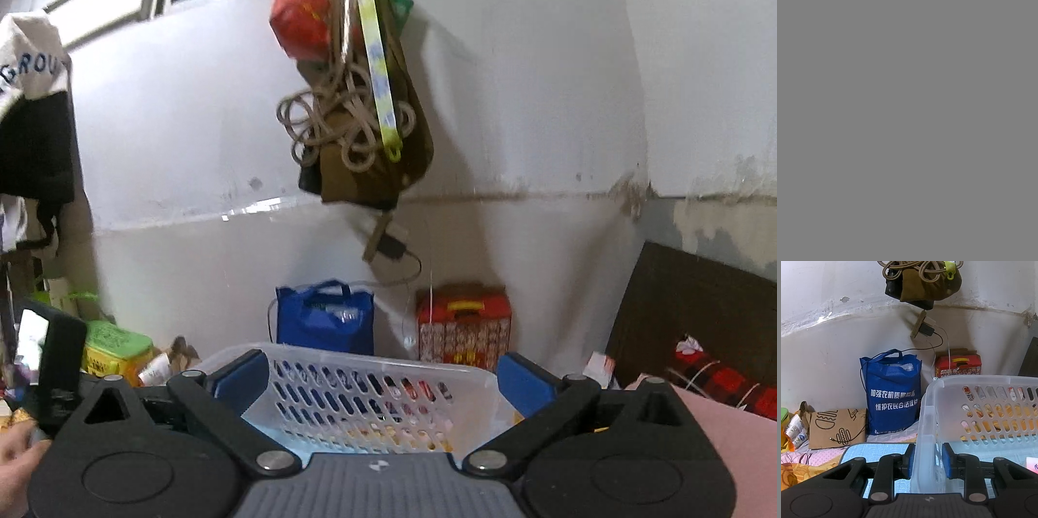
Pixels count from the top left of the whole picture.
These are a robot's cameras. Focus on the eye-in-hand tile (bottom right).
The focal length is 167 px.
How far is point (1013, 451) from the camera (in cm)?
23.9
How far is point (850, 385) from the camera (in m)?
0.749
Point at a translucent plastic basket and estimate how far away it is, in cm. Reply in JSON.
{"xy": [1012, 383], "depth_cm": 21.0}
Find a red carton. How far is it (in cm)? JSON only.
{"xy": [959, 365], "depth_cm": 85.7}
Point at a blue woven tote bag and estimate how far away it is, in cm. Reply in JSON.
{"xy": [892, 394], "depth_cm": 68.8}
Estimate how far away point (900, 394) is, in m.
0.696
